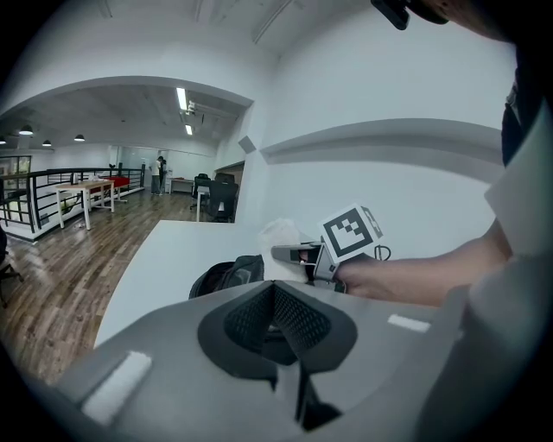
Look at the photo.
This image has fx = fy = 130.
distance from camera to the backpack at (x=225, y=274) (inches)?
It's about 12.9 in away.

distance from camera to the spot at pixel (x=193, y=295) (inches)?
It's about 8.6 in away.

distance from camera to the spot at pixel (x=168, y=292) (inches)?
It's about 10.5 in away.

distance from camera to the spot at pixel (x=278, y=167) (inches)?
It's about 54.3 in away.

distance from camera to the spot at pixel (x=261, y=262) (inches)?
It's about 15.2 in away.

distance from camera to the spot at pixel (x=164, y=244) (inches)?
It's about 18.1 in away.

